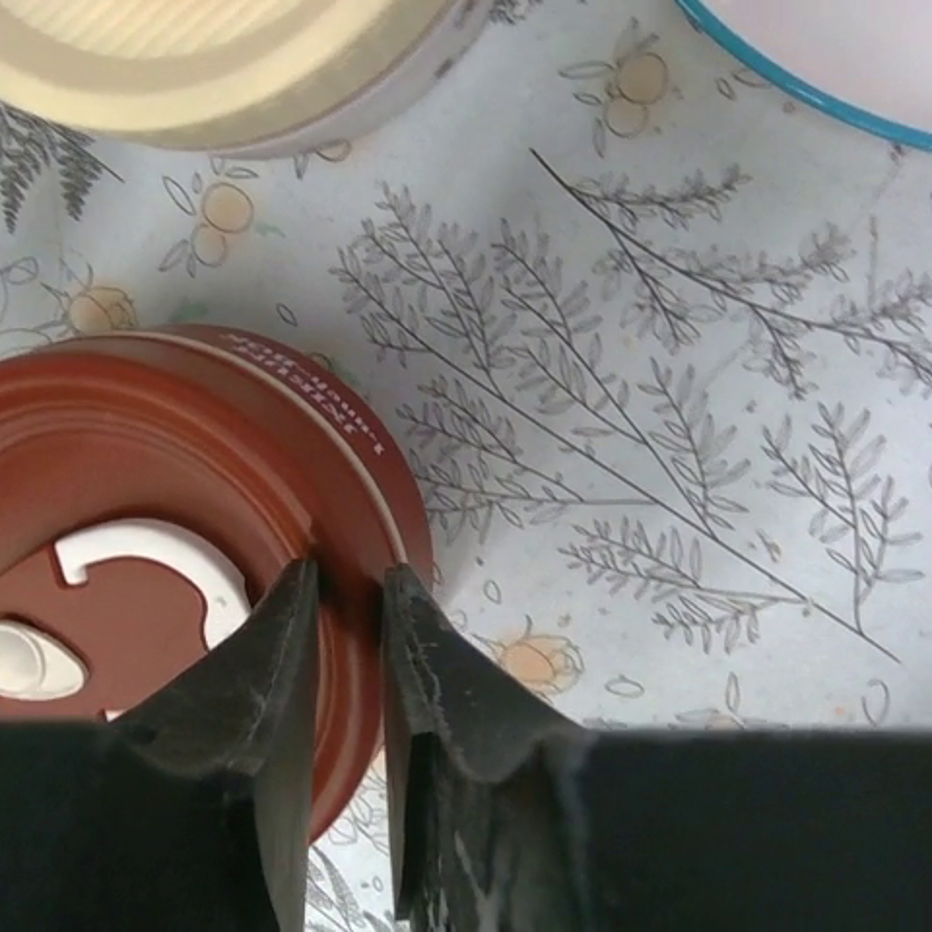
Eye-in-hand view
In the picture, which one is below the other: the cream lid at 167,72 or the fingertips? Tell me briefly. In the picture, the fingertips are below the cream lid at 167,72.
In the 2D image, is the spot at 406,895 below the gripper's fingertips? Yes.
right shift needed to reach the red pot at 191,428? No
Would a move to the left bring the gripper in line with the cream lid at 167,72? Yes
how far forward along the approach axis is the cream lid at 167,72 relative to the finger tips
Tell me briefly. About 50 mm along the axis.
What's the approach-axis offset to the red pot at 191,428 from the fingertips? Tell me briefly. Approx. 18 mm.
